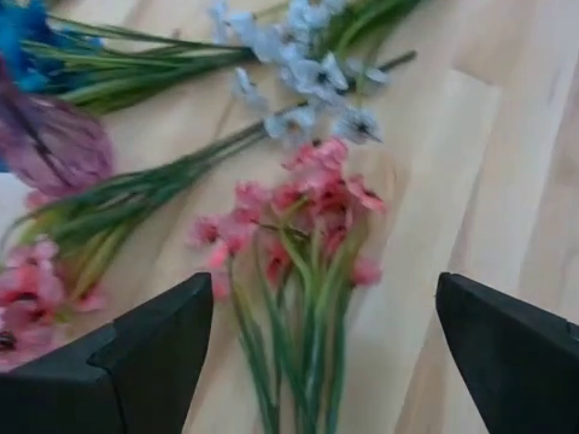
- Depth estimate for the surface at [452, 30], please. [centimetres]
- The surface at [452, 30] sits about 31.3cm away.
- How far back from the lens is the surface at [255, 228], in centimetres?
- 24.0cm or so.
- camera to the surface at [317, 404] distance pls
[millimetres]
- I'd say 228mm.
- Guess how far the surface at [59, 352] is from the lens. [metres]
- Approximately 0.064m.
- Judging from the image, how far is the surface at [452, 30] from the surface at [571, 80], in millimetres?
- Close to 98mm.
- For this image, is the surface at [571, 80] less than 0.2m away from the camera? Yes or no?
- no
